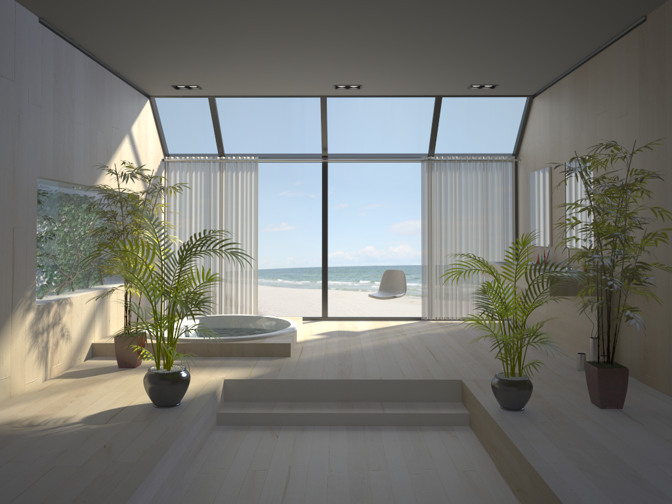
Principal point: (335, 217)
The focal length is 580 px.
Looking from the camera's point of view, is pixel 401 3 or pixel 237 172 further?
pixel 237 172

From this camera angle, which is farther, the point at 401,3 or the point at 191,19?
the point at 191,19

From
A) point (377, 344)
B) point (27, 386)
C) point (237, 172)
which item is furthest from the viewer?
point (237, 172)

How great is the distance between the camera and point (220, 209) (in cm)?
746

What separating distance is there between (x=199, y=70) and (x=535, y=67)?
332 centimetres

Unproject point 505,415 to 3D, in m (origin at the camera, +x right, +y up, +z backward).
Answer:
(1.05, -1.23, -3.60)

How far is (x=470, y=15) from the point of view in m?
4.33

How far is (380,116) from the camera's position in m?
17.8

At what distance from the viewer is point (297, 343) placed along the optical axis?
5.94 m

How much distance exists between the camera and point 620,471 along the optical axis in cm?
276

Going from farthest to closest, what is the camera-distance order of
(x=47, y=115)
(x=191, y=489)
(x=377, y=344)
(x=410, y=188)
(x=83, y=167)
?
(x=410, y=188) > (x=377, y=344) > (x=83, y=167) > (x=47, y=115) > (x=191, y=489)

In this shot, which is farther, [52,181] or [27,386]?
[52,181]

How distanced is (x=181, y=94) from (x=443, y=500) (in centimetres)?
535

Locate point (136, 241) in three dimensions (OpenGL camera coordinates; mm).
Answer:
(-1248, -154, -3628)

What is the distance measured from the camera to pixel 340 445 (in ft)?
12.5

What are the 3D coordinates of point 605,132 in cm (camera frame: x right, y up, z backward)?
(233, 73, -502)

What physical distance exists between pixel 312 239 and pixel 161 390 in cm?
1405

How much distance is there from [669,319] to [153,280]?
3.51 meters

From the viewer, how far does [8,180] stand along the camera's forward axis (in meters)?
3.98

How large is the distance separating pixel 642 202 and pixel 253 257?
4.58 meters

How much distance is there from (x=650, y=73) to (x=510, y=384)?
2.53m

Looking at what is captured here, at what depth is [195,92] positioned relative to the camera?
22.1 ft

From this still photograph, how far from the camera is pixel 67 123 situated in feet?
15.9
